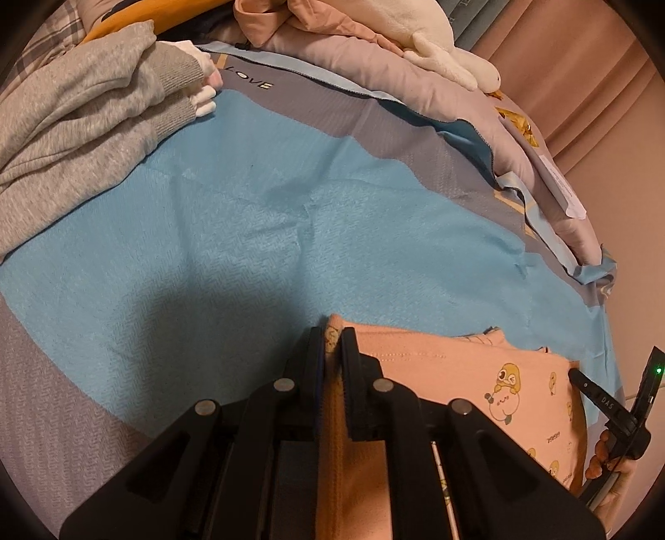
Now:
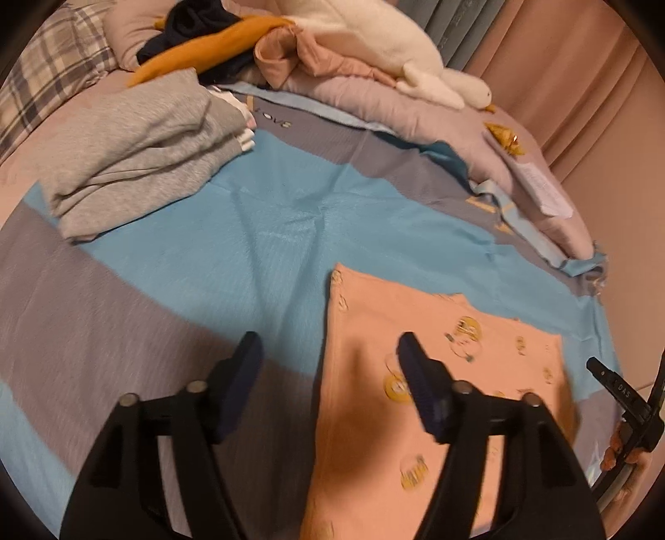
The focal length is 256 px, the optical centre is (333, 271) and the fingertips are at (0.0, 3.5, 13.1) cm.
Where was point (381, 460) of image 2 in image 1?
out of view
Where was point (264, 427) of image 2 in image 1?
out of view
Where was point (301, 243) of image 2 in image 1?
[273, 274]
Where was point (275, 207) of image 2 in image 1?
[235, 203]
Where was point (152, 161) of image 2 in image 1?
[62, 141]
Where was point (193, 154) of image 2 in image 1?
[119, 124]
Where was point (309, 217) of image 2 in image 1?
[288, 224]
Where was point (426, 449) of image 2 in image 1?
out of view
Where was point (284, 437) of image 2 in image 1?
out of view
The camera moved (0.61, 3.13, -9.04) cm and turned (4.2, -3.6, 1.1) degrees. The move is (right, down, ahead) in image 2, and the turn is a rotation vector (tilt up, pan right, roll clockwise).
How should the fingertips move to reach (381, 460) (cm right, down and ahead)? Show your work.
Match in image 1: out of view, so can't triangulate
Depth by eye ≈ 12.6 cm
Right of the camera ≈ 3.0 cm
Down from the camera ≈ 11.8 cm
From the fingertips = (right, down, depth) - fingertips = (3.0, 11.8, 12.6) - (0.0, 3.5, 13.1) = (3.0, 8.3, -0.5) cm
Between the fingers? no
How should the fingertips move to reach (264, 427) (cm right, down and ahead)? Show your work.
Match in image 1: out of view, so can't triangulate
Depth by eye ≈ 13.6 cm
Right of the camera ≈ -4.4 cm
Down from the camera ≈ 9.9 cm
From the fingertips = (right, down, depth) - fingertips = (-4.4, 9.9, 13.6) - (0.0, 3.5, 13.1) = (-4.4, 6.4, 0.5) cm
Between the fingers? no
